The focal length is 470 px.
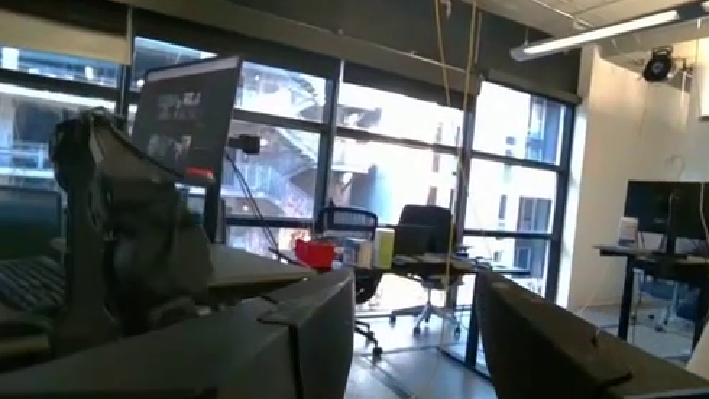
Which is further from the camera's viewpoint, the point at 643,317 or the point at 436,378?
the point at 643,317

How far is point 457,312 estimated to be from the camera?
412.8 centimetres

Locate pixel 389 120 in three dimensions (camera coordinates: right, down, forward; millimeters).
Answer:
(325, -708, 4223)

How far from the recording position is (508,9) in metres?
4.348

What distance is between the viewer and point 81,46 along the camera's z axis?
3028mm

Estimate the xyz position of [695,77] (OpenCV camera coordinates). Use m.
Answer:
(3.526, -1.267, 4.651)

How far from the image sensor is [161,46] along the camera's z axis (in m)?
3.277

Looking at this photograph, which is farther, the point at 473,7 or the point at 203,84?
the point at 473,7

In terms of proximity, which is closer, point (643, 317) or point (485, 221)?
point (643, 317)

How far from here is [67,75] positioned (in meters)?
3.094

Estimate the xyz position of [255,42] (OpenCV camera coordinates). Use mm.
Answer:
(-742, -1183, 3589)

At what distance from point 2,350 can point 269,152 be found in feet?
10.118

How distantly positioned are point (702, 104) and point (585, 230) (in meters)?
1.691

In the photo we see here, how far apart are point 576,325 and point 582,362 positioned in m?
0.012

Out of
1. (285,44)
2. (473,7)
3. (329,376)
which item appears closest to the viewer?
(329,376)

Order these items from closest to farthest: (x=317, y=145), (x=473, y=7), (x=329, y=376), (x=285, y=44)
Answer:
1. (x=329, y=376)
2. (x=285, y=44)
3. (x=317, y=145)
4. (x=473, y=7)

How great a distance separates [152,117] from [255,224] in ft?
7.929

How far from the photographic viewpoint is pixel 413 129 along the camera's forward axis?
4340 mm

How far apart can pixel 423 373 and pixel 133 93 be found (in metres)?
2.730

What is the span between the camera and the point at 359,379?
2944 mm

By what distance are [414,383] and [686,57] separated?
4361 mm

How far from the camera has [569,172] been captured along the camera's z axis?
4986 mm

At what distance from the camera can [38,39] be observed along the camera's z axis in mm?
2922
